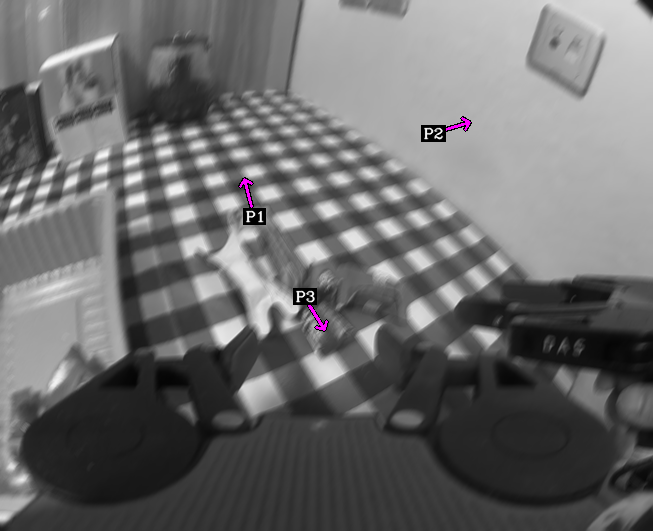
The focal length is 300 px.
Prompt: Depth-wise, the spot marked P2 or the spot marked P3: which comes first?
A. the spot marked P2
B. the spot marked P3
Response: B

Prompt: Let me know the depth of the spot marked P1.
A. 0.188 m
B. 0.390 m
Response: B

